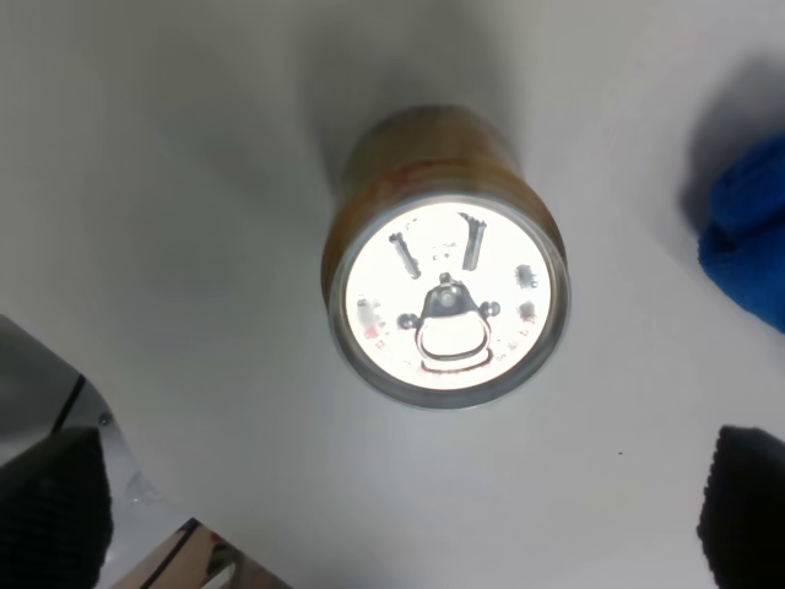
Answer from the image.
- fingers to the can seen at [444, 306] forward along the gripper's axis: 6.8 centimeters
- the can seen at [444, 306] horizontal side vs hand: right
